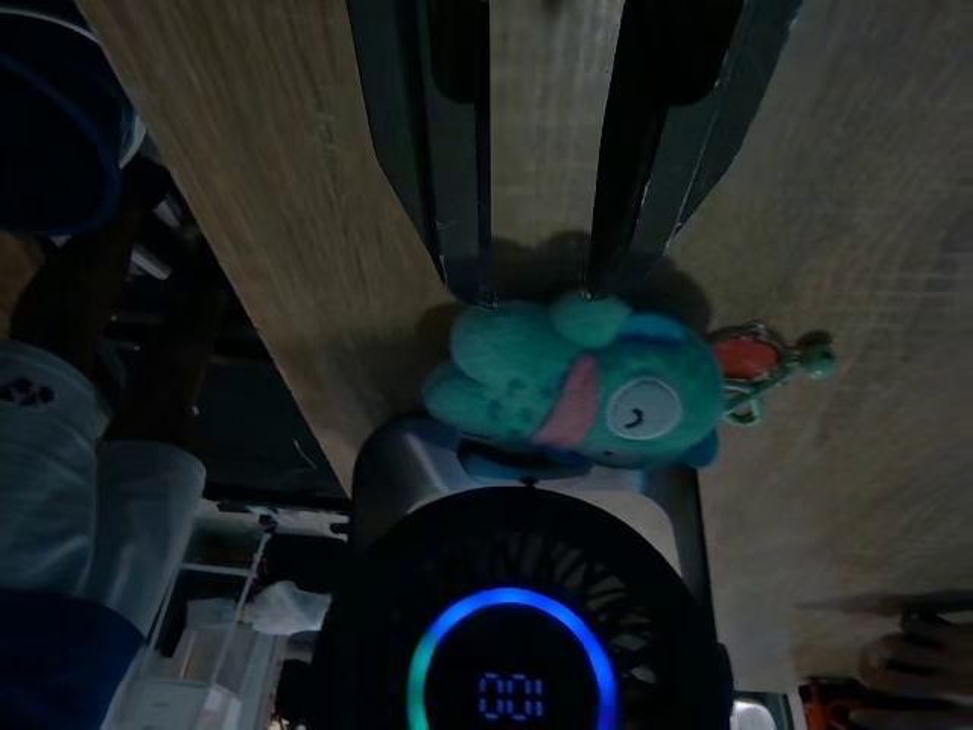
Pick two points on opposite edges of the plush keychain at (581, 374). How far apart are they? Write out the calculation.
Actual size ≈ 9.0 cm
Opposite edges: (452, 350), (722, 402)
Apparent size = √((722 - 452)² + (402 - 350)²) = 275 px
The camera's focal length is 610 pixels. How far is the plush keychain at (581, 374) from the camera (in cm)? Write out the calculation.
Distance from the camera = focal length · actual size / apparent size = 610 · 9.0 / 275 = 20.0 cm
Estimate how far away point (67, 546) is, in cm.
71.6
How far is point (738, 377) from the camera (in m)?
0.23
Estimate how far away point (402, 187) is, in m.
0.08
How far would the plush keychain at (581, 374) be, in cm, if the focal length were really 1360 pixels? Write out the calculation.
Distance from the camera = focal length · actual size / apparent size = 1360 · 9.0 / 275 = 44.5 cm
